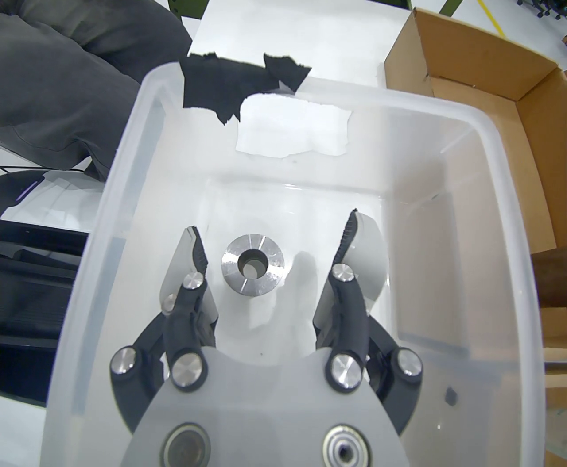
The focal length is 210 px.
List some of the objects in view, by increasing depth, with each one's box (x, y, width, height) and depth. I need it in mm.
- black tape: [180, 54, 131, 70], 115 mm
- clear plastic bin: [41, 65, 503, 402], 148 mm

